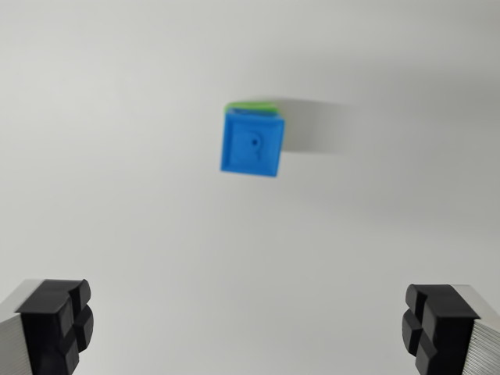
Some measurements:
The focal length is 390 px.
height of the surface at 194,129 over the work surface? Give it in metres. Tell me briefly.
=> It's 0.000m up.
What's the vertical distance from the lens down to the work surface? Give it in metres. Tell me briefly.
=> It's 0.455m up.
